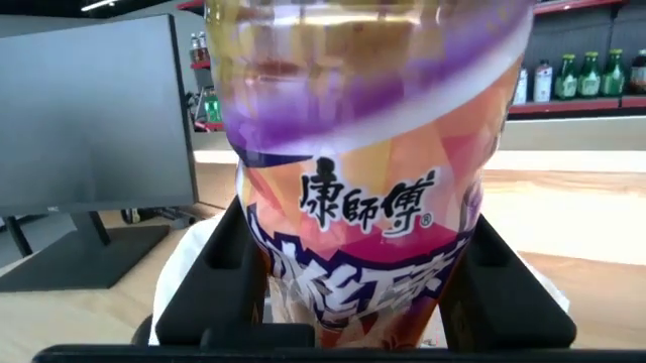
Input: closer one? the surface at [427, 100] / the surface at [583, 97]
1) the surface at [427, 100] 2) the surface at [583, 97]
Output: 1
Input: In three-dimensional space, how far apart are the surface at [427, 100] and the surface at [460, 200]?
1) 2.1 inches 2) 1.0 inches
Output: 2
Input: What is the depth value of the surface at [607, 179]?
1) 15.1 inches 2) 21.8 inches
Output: 1
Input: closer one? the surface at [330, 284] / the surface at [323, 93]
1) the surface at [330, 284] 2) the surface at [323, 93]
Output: 2
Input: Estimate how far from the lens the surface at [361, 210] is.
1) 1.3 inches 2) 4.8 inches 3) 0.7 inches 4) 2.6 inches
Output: 4
